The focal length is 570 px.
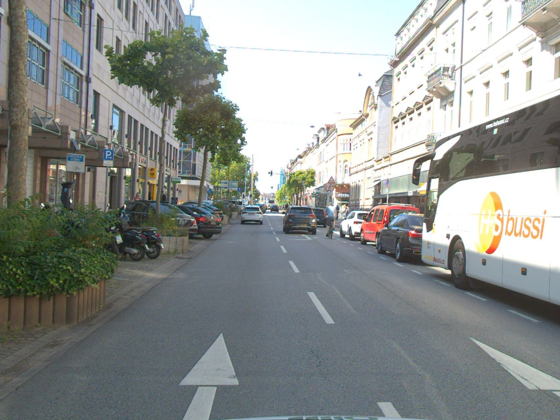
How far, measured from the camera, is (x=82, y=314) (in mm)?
7659

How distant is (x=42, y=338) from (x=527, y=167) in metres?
7.48

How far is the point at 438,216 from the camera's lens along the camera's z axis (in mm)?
13307

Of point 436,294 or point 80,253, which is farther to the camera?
point 436,294

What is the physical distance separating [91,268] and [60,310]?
0.61 meters

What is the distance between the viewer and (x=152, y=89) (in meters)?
18.2

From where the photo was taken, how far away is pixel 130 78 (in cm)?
1778

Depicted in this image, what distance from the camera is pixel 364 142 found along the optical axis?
67340 millimetres

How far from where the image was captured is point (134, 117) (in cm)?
5041

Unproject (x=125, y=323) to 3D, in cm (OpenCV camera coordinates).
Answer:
(-203, 142, 754)

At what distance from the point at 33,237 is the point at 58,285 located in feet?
2.37

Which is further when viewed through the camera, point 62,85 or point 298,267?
point 62,85

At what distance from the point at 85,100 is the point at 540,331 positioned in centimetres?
3277

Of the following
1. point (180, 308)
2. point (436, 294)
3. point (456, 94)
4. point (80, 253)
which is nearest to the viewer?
point (80, 253)

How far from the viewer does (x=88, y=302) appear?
7910mm

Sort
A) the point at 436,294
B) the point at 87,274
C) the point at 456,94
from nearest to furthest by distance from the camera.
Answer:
the point at 87,274
the point at 436,294
the point at 456,94

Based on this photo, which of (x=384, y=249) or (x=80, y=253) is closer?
(x=80, y=253)

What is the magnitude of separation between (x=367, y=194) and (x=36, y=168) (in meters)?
42.0

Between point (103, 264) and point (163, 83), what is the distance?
11043mm

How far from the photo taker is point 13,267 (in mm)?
6702

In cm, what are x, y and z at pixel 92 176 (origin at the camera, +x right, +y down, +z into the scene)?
(-1286, -220, 3943)

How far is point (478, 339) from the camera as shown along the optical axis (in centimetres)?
683

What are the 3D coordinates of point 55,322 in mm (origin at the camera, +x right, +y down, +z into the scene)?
(-2782, 1327, 7141)
